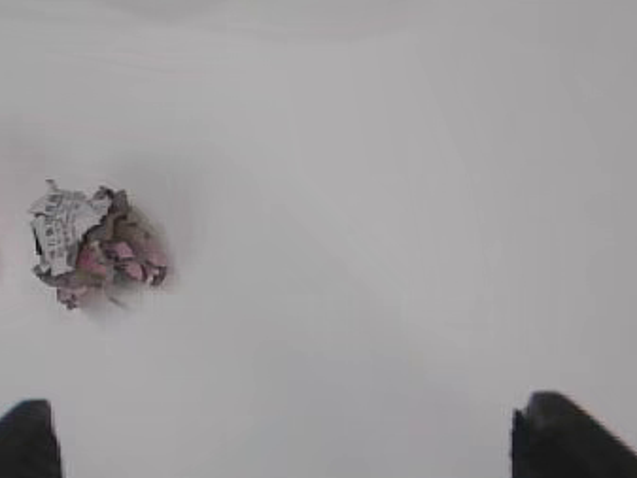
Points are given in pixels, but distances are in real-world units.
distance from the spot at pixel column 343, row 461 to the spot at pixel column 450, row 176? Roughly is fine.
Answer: Close to 4 in.
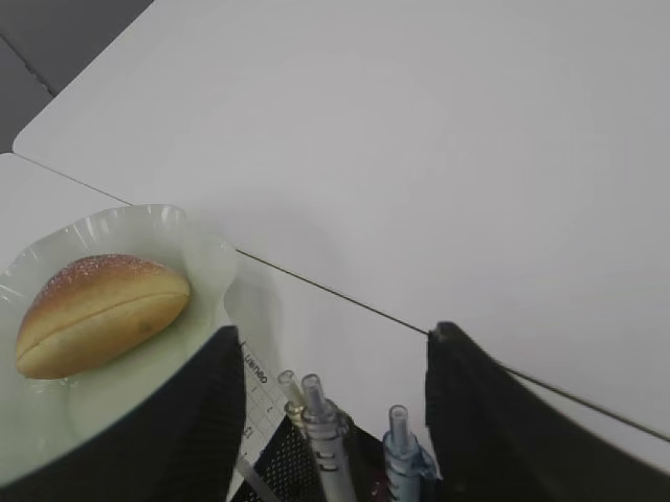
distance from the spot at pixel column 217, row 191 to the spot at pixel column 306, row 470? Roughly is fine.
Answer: Close to 11 in.
